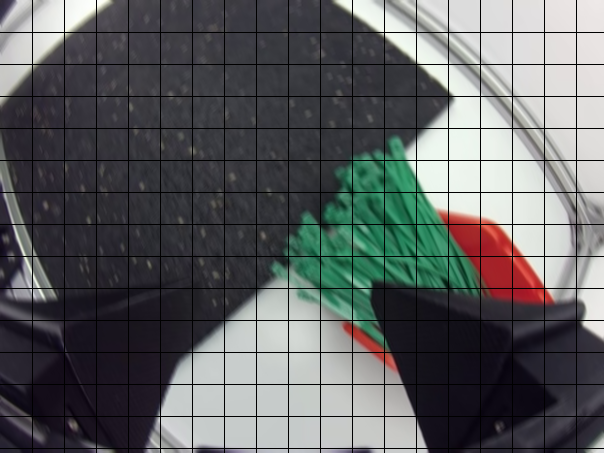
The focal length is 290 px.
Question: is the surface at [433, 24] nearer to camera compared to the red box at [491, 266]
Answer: No

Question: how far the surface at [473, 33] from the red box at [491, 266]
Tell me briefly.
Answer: Estimated: 0.39 m.

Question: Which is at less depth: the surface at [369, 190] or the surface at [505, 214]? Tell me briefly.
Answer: Looks like the surface at [369, 190].

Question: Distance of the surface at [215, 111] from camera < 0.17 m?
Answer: No

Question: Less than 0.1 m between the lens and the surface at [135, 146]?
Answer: No

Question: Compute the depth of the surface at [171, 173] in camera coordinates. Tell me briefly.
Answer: Close to 0.30 m.

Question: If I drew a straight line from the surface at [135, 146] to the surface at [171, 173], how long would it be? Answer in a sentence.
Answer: That's roughly 0.07 m.

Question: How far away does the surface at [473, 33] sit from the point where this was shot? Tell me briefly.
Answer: Depth: 0.33 m.

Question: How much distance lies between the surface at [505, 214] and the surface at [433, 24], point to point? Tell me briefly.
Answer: Around 0.32 m.

